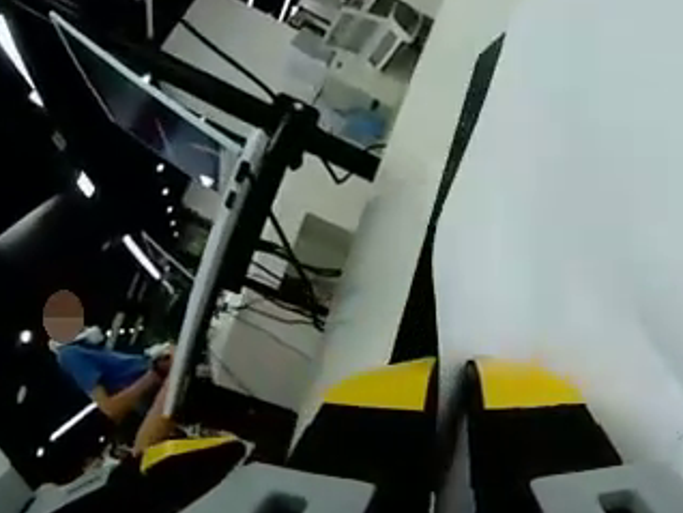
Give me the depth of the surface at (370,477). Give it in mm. 71mm
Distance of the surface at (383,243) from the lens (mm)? 370mm
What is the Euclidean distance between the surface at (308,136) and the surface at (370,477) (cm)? 49.0cm
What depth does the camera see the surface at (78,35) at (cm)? 33.8cm
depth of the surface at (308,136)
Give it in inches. 20.7in
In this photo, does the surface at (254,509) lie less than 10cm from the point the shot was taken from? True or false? True
